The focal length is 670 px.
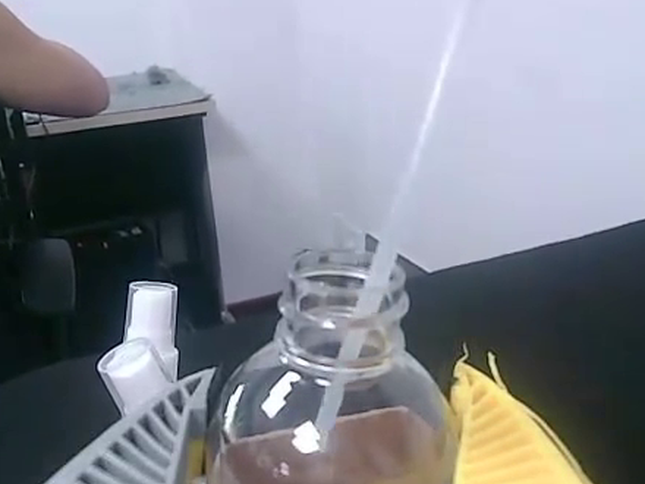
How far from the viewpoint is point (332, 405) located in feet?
0.351

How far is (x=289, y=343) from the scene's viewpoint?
0.111 m

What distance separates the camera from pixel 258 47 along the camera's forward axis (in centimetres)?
161.5

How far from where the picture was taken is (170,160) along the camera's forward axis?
58.64 inches

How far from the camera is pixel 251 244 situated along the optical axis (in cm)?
177.4

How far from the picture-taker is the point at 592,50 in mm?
854

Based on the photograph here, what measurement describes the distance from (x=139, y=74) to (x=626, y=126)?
1180 mm

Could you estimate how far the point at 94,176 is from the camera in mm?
1441

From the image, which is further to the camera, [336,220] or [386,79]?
[336,220]

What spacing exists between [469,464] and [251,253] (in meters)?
1.696

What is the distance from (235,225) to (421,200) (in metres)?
0.644

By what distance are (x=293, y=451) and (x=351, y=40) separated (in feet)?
4.382

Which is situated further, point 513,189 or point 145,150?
point 145,150

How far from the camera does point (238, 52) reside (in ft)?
5.314

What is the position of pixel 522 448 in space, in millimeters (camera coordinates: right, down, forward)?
(30, 31, 100)

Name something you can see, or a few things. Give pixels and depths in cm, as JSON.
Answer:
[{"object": "bottle", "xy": [332, 471], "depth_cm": 10.5}]

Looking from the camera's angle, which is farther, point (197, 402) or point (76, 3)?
point (76, 3)

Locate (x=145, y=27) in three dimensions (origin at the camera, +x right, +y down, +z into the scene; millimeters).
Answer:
(-423, -514, 1604)
